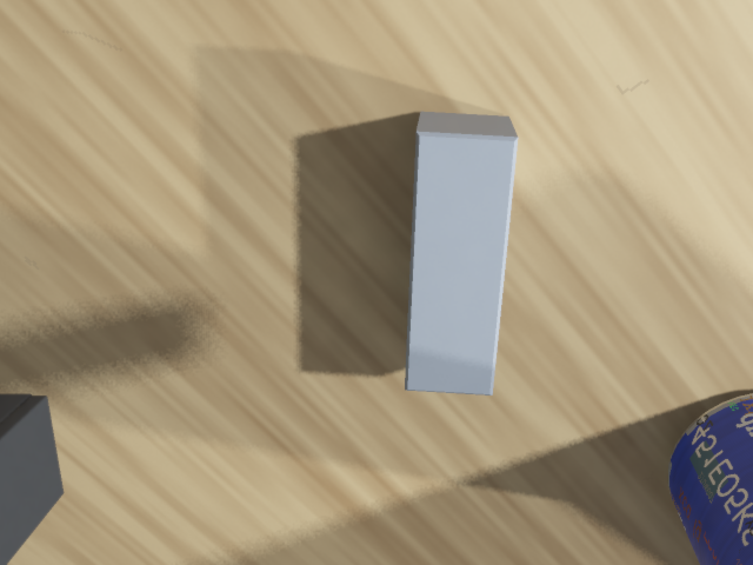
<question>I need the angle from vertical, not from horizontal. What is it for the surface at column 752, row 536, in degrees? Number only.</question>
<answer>0</answer>
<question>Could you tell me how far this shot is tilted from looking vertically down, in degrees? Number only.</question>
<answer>23</answer>
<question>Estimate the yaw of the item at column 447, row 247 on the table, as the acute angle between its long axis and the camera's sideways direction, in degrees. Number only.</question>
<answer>89</answer>
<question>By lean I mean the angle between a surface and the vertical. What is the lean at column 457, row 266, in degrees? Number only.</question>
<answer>90</answer>
